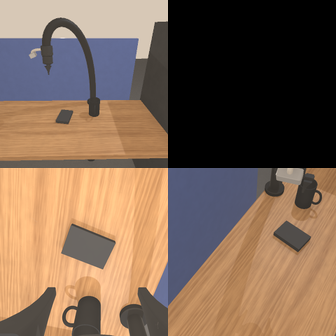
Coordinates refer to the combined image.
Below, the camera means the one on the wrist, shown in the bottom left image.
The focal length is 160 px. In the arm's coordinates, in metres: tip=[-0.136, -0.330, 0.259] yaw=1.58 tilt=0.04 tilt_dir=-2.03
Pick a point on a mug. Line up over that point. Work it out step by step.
Mug: at (85, 317)
Where the gripper would land: (100, 218)
Error right in the picture ~ -0.037 m
Error up in the picture ~ -0.243 m
Picture right, in the arm's axes = (cos(yaw), sin(yaw)) = (cos(1.58), sin(1.58)) = (-0.009, 1.000)
Picture up, in the arm's axes = (-sin(yaw), cos(yaw)) = (-1.000, -0.009)
Move = error right * picture right + error up * picture up = -0.037 * (-0.009, 1.000) + (-0.243) * (-1.000, -0.009) = (0.243, -0.035) m
Target = tip + move = (-0.136, -0.330) + (0.243, -0.035) = (0.107, -0.365) m
Distance to move = sqrt(0.243**2 + (-0.035)**2) = 0.246 m
Lined up to begin with (within 0.02 m)? 0.246 >= 0.02, so no
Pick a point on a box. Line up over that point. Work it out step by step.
Box: at (88, 246)
Where the gripper would land: (100, 218)
Error right in the picture ~ -0.032 m
Error up in the picture ~ -0.070 m
Picture right, in the arm's axes = (cos(yaw), sin(yaw)) = (cos(1.58), sin(1.58)) = (-0.009, 1.000)
Picture up, in the arm's axes = (-sin(yaw), cos(yaw)) = (-1.000, -0.009)
Move = error right * picture right + error up * picture up = -0.032 * (-0.009, 1.000) + (-0.070) * (-1.000, -0.009) = (0.070, -0.031) m
Target = tip + move = (-0.136, -0.330) + (0.070, -0.031) = (-0.066, -0.361) m
Distance to move = sqrt(0.070**2 + (-0.031)**2) = 0.077 m
Lined up to begin with (within 0.02 m)? 0.077 >= 0.02, so no
